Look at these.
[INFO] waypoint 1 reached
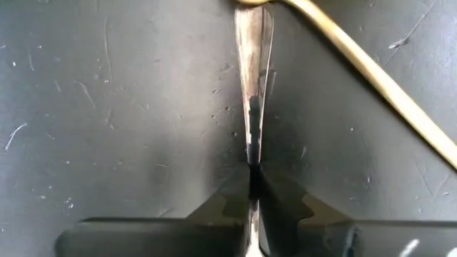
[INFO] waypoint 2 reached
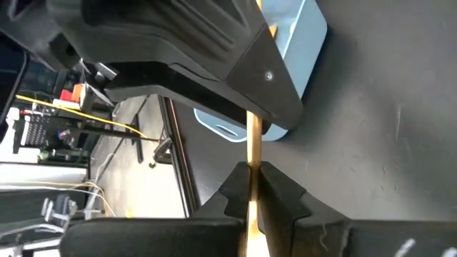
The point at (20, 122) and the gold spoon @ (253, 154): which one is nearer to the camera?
The gold spoon @ (253, 154)
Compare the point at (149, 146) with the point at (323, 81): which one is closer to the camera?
The point at (323, 81)
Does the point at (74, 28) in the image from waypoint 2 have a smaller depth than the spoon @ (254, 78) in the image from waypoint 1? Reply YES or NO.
YES
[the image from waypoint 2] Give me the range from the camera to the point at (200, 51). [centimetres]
7.1 cm
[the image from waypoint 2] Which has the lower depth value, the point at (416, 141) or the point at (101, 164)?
The point at (416, 141)
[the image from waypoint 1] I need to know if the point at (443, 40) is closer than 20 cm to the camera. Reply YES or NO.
YES
